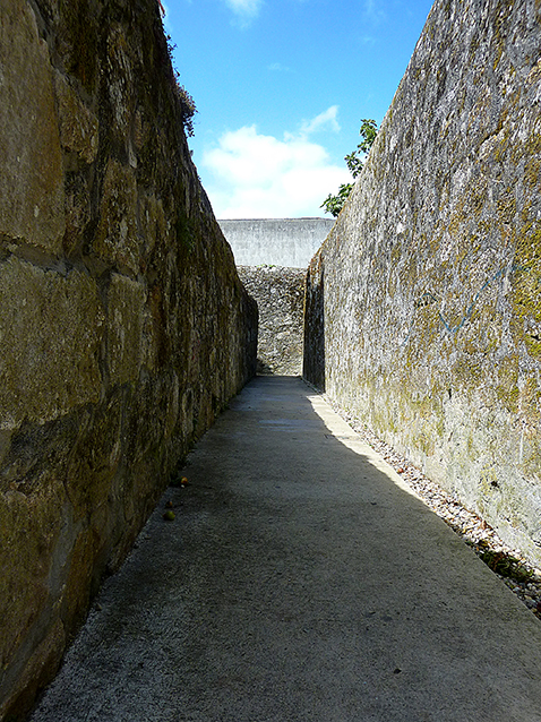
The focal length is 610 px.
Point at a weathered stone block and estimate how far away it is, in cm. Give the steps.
Position in the image: (118, 218)
Opposite edges: (117, 161), (120, 268)
Size in the image = √((120 − 117)² + (268 − 161)²) = 107 px
Actual size ≈ 42.1 cm
Depth = focal length × actual size ÷ size in the image = 610 × 42.1 ÷ 107 = 240.0 cm
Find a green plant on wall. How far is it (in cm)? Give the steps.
Position in the image: (182, 94)
Opposite edges: (166, 35), (192, 136)
Size in the image = √((192 − 166)² + (136 − 35)²) = 104 px
Actual size ≈ 56.0 cm
Depth = focal length × actual size ÷ size in the image = 610 × 56.0 ÷ 104 = 328.5 cm
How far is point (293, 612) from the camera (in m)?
2.32
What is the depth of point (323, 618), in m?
2.31
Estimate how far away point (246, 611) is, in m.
2.32
